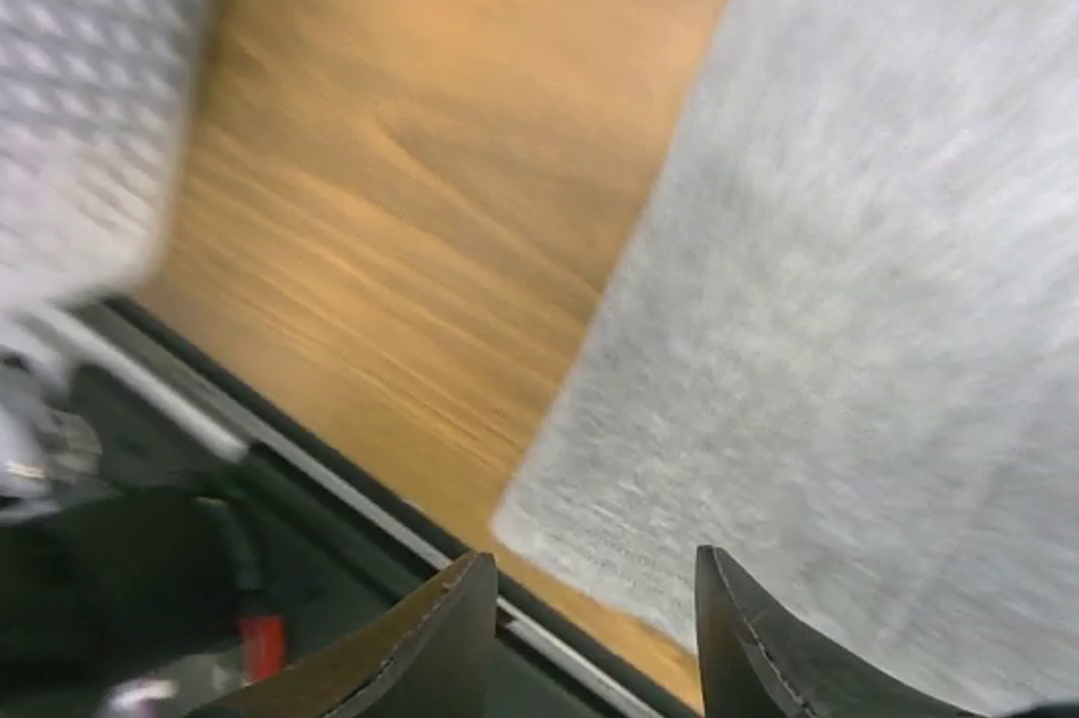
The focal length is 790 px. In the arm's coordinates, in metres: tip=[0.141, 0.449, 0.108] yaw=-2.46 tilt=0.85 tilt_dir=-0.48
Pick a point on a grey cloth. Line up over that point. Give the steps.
Grey cloth: at (920, 349)
Going straight down, the gripper lands at: (717, 507)
Gap right in the image ≈ 0.052 m
Gap up in the image ≈ 0.042 m
Image right, in the arm's axes = (cos(yaw), sin(yaw)) = (cos(-2.46), sin(-2.46)) = (-0.777, -0.630)
Image up, in the arm's axes = (-sin(yaw), cos(yaw)) = (0.630, -0.777)
Move = gap right · image right + gap up · image up = 0.052 · (-0.777, -0.630) + 0.042 · (0.630, -0.777) = (-0.014, -0.065) m
Goal = tip + move = (0.141, 0.449) + (-0.014, -0.065) = (0.127, 0.384) m
Length of the move = √((-0.014)² + (-0.065)²) = 0.066 m
Lined up already (within 0.02 m)? 0.066 ≥ 0.02, so no
